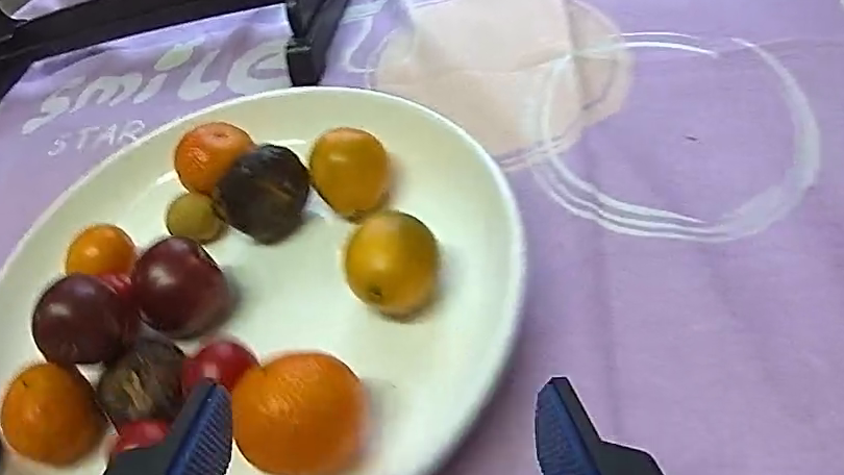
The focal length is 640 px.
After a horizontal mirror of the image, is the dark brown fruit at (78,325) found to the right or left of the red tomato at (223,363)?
Right
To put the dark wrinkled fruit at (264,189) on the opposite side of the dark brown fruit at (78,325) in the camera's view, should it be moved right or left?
Left
